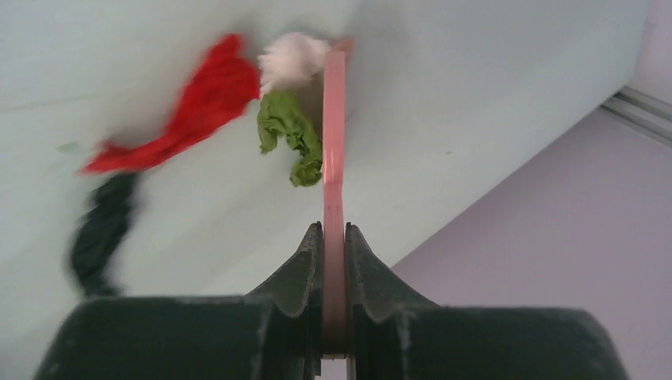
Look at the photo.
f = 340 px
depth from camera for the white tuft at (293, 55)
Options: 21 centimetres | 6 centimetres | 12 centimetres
21 centimetres
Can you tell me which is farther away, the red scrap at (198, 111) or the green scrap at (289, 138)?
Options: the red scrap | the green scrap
the green scrap
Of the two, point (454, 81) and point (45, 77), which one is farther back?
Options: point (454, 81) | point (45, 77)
point (454, 81)
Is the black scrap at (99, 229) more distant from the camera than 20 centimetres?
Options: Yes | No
Yes
